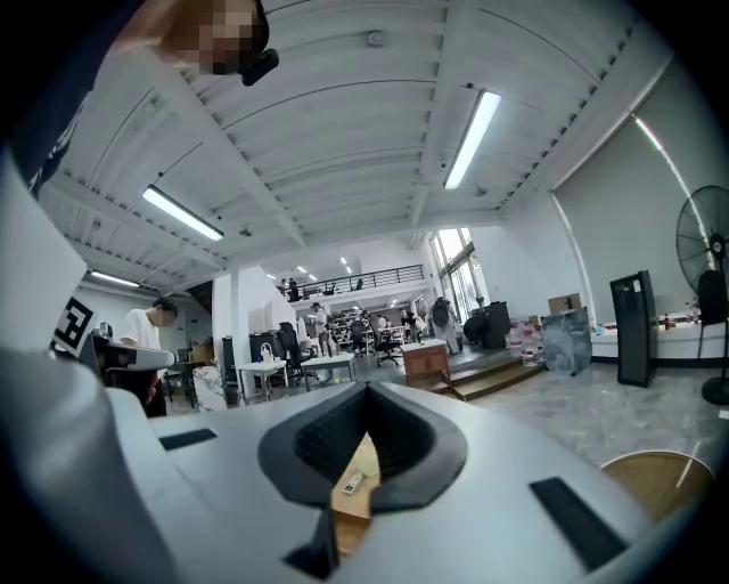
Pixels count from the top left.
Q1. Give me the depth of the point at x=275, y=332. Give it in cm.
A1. Roughly 302.5 cm.

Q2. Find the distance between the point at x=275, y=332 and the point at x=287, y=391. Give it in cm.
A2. Roughly 112.6 cm.

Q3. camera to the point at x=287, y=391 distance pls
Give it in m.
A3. Roughly 2.484 m.

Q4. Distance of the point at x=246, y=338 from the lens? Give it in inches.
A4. Roughly 111.0 in.

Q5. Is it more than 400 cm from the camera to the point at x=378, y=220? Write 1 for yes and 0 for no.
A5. 0

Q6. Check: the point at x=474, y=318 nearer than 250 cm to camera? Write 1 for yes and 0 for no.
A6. 0

